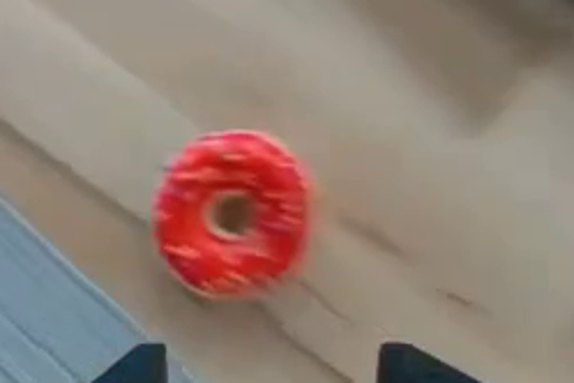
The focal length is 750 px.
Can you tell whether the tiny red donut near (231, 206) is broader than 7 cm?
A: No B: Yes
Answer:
A: No
